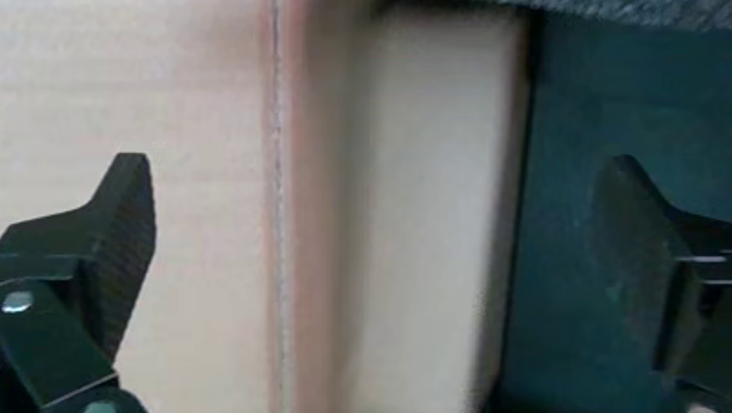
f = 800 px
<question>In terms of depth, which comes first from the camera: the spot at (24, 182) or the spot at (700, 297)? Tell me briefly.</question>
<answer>The spot at (700, 297) is closest.</answer>
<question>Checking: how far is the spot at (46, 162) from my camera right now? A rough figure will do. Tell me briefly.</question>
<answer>Close to 21 cm.</answer>
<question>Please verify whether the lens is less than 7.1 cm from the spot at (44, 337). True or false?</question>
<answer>false</answer>
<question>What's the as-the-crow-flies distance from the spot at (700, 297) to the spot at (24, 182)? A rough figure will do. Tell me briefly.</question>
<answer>I'd say 17 cm.</answer>
